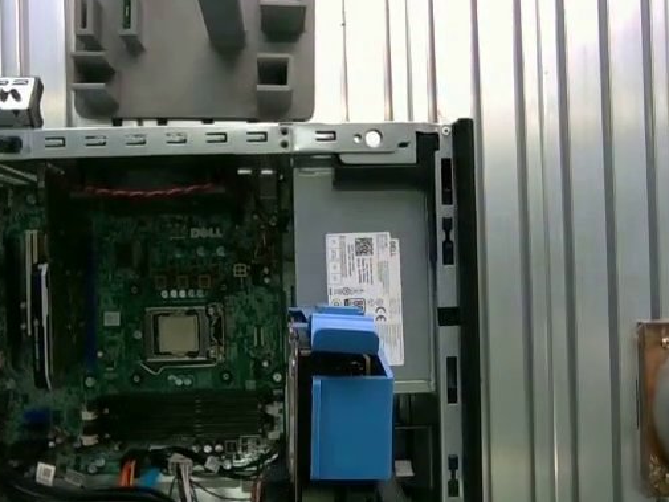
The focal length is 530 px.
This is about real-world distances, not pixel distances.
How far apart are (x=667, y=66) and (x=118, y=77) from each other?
489 mm

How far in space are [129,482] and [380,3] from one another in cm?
45.5

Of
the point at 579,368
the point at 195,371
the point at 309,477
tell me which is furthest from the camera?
the point at 579,368

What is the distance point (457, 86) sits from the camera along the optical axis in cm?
48.3

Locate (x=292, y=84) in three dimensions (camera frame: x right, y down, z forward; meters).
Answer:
(-0.034, -0.132, 0.422)

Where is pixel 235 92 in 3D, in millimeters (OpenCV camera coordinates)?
(-86, -137, 456)

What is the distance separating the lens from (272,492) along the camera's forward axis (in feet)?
0.43

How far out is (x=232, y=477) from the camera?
0.42m

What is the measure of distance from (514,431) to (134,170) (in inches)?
15.21

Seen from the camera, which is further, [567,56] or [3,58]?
[567,56]

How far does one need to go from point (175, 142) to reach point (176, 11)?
23.1 cm

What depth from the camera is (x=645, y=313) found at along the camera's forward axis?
0.48m

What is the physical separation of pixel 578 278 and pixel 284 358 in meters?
0.27

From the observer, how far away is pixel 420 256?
0.31 metres

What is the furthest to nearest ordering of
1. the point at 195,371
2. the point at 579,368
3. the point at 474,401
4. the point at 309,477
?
the point at 579,368 > the point at 195,371 > the point at 474,401 > the point at 309,477

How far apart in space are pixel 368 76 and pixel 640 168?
0.26 meters

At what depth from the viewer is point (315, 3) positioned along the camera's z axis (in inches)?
18.70

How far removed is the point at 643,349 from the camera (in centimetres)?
47.5

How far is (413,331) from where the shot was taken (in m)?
0.30

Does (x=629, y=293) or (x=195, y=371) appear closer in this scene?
(x=195, y=371)

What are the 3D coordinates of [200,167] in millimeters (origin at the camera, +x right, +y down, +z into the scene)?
(-78, -48, 302)

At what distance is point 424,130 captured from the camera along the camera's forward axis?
0.983 ft

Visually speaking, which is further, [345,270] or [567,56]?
[567,56]
